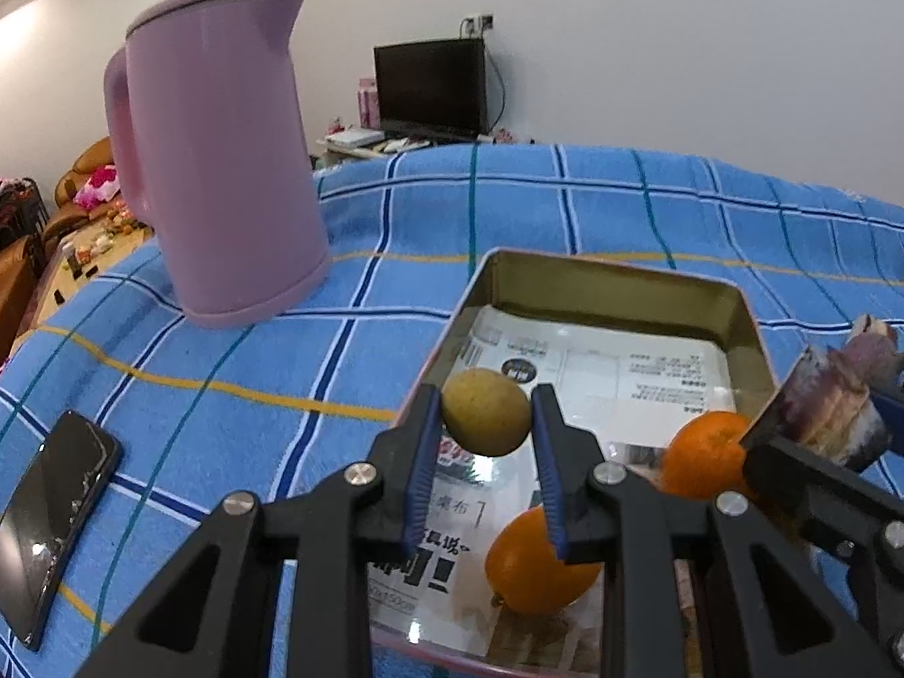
**If this photo were flipped upside down, would the small yellow-green fruit seen at (484, 408) appear below the tall pink kettle?**
no

**If a detector's box slid from the small yellow-green fruit seen at (484, 408) onto the tall pink kettle by mistake, did it slide right or left?**
left

**Starting from the centre of the picture, which direction leads away from the tall pink kettle, right or left?**
right

**Would a student be correct in claiming the camera is closer to the small yellow-green fruit seen at (484, 408) than to the tall pink kettle?**
yes

**By the rule that equal-sized things look smaller with distance, which of two equal-sized objects at these positions would seem largest, the small yellow-green fruit seen at (484, 408) or the tall pink kettle?**
the small yellow-green fruit

